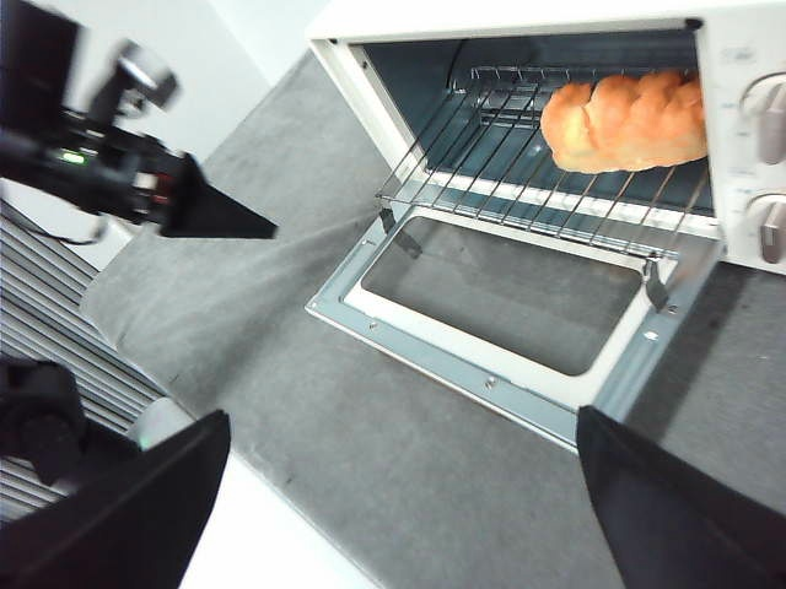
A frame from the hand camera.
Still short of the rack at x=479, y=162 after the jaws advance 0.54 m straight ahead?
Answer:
No
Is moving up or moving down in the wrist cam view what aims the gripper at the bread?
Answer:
To face the bread head-on, the arm should shift in its camera frame up.
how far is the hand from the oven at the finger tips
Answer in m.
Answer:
The separation between the fingertips and the oven measures 0.350 m.
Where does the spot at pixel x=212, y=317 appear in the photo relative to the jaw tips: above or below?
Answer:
The spot at pixel x=212, y=317 appears above the jaw tips in the photo.
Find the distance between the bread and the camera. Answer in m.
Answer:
From the lens, the bread is about 0.330 m away.
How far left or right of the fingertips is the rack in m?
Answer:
For the fingers to line up with the rack, the hand should shift 0.071 m right.
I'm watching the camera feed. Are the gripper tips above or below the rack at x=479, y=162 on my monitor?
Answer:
The gripper tips appear below the rack at x=479, y=162 in the image.
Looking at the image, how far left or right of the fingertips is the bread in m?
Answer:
The arm's lateral step to align the jaws with the bread is 0.137 m right.
